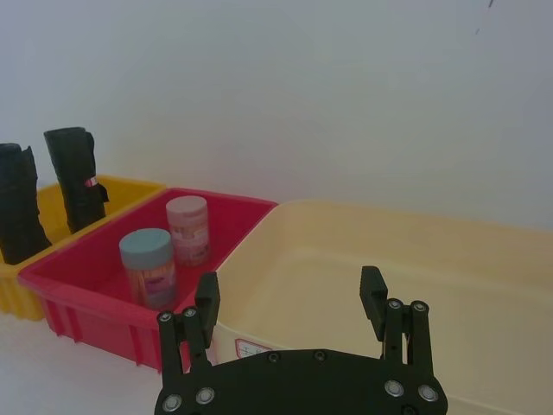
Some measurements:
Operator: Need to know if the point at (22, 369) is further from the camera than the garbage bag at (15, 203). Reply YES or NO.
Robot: NO
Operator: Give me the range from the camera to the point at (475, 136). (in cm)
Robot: 41 cm
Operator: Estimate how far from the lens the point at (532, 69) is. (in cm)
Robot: 37 cm
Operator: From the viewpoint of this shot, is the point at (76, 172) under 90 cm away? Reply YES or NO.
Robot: YES
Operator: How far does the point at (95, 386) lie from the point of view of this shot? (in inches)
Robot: 11 in
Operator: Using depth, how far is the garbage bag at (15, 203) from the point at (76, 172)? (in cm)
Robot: 10 cm
